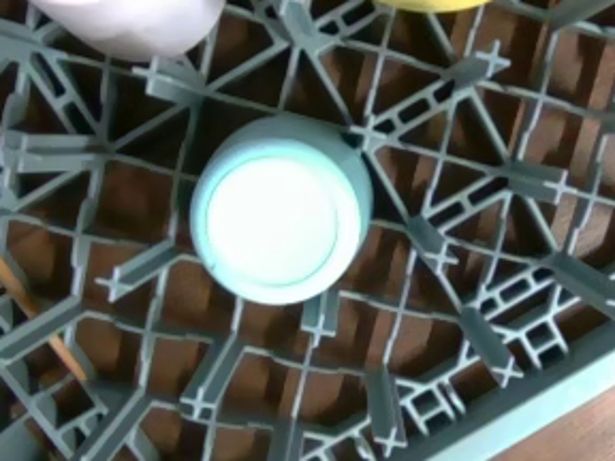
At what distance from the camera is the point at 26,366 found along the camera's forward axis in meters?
0.360

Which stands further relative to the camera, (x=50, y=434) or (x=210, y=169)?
(x=50, y=434)

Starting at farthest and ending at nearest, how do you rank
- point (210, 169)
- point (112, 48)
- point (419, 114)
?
point (419, 114) > point (112, 48) > point (210, 169)

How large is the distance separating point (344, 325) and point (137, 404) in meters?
0.108

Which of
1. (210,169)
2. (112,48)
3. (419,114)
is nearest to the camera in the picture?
(210,169)

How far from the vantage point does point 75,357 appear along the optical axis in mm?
350

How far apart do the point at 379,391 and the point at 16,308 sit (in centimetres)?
17.9

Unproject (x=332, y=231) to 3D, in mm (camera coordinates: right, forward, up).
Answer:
(9, 241, -1)

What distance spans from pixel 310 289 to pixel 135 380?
152 millimetres

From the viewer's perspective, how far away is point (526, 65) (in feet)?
1.073

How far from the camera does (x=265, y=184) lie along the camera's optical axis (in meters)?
0.240

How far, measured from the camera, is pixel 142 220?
350 mm

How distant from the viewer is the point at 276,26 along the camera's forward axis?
324 millimetres

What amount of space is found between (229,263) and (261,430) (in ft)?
0.480

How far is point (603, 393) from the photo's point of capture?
1.155ft

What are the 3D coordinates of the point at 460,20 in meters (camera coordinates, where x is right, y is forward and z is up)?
(0.071, 0.320, 0.097)

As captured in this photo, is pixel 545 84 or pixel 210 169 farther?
pixel 545 84

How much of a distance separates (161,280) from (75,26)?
0.407 ft

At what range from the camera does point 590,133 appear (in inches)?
12.94

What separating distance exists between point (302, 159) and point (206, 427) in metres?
0.183

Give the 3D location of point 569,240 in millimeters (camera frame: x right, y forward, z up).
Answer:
(131, 333, -4)

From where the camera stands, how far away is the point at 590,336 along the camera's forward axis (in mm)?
337
